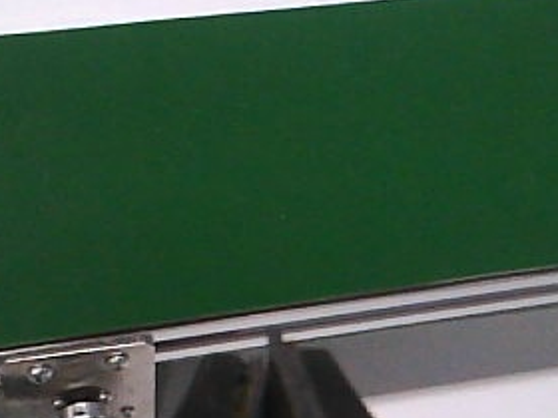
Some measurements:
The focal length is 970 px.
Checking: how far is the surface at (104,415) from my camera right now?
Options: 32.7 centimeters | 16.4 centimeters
32.7 centimeters
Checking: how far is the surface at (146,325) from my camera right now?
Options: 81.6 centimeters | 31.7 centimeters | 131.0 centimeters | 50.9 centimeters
31.7 centimeters
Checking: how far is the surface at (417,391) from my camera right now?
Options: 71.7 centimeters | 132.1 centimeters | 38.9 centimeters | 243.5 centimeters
38.9 centimeters
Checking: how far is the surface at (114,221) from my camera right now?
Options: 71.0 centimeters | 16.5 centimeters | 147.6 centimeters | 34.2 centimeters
34.2 centimeters
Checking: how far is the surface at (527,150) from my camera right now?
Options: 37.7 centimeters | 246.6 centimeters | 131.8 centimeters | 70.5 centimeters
37.7 centimeters
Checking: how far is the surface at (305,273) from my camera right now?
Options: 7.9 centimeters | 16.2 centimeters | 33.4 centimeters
33.4 centimeters
